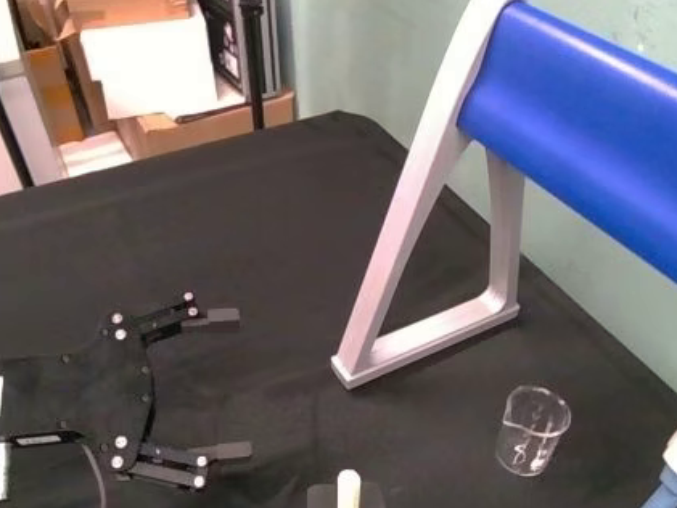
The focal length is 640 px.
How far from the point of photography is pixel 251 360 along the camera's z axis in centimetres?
48.7

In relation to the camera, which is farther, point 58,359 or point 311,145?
point 311,145

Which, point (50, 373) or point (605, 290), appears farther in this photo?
point (605, 290)

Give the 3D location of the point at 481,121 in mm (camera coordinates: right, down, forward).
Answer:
(76, -70, 343)

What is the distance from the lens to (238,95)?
1.66m

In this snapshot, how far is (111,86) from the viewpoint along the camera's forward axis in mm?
1551

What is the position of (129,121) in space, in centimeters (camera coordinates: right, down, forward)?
(-56.6, -35.8, 169.4)

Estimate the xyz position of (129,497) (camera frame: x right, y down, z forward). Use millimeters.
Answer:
(-136, 159, 400)

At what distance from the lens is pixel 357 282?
55.6cm

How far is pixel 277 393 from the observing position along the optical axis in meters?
0.47

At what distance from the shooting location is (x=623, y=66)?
277 mm

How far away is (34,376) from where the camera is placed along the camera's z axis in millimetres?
321

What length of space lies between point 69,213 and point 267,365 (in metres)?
0.28

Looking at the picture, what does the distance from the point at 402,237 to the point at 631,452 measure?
0.724 feet

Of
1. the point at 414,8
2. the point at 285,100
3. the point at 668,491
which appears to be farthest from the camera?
the point at 285,100

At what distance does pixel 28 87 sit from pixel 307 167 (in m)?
0.68

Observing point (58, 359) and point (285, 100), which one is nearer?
point (58, 359)

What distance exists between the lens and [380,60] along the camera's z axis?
123.7 cm

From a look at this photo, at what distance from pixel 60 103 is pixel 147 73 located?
62.5 cm

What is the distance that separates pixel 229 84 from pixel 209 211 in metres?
1.15

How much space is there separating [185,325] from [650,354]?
68.3 cm

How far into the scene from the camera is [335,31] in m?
1.36

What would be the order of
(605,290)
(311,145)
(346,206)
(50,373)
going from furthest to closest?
(605,290) > (311,145) > (346,206) > (50,373)
